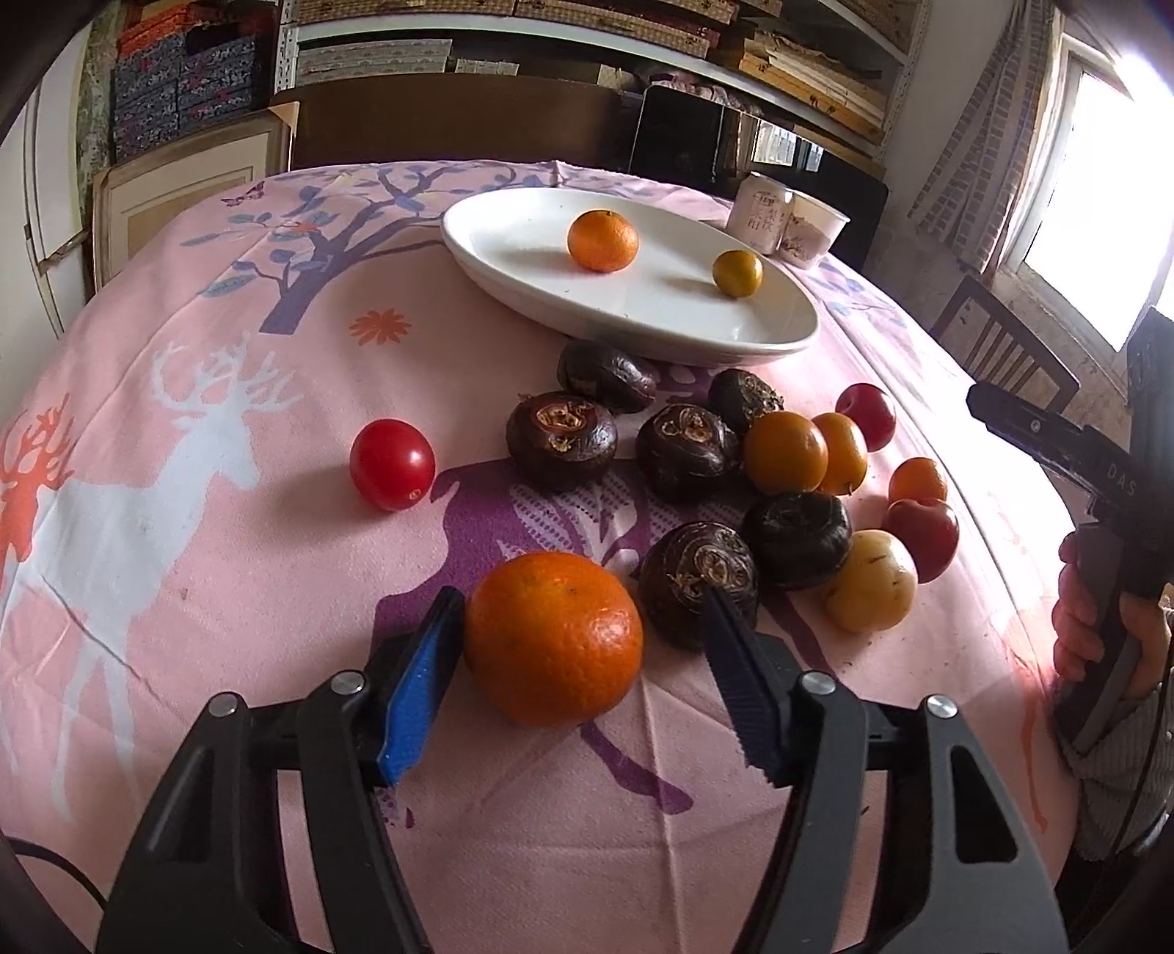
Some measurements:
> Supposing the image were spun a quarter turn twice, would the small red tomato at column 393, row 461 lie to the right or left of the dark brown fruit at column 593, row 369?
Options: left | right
right
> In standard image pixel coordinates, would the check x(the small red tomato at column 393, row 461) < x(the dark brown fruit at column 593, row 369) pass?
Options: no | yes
yes
